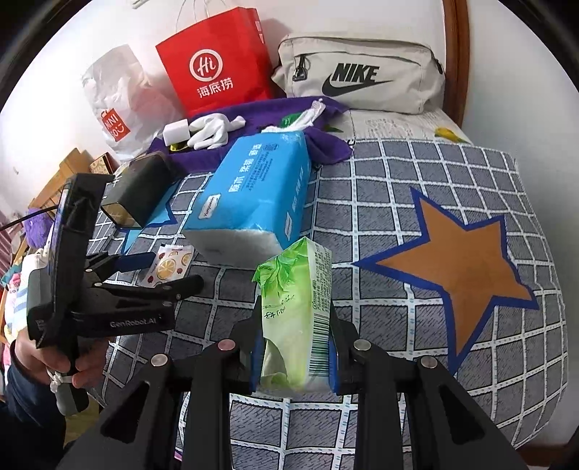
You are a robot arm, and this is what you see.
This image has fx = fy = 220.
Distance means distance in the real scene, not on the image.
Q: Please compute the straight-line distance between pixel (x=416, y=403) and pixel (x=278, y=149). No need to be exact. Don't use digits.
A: Twenty-three centimetres.
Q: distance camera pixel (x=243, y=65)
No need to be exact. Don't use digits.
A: Thirty-five centimetres.
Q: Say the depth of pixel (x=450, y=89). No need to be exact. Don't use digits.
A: Thirty-eight centimetres.
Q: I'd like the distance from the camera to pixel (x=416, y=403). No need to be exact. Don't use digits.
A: Five centimetres.
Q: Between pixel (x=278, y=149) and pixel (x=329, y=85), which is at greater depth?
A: Pixel (x=329, y=85).
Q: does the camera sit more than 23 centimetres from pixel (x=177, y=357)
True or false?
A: False.
